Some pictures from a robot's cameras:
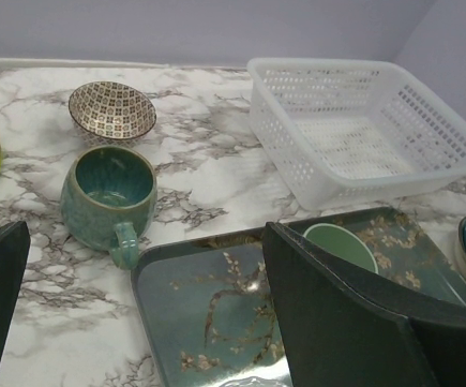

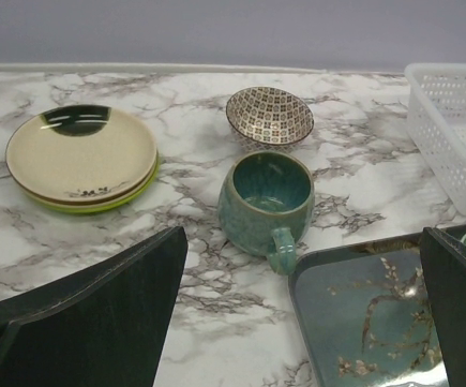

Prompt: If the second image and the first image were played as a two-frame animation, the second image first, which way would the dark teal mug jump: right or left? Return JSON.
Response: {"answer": "left"}

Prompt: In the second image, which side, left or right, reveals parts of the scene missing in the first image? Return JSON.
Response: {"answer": "left"}

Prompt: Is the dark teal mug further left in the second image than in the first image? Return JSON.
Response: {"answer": "no"}

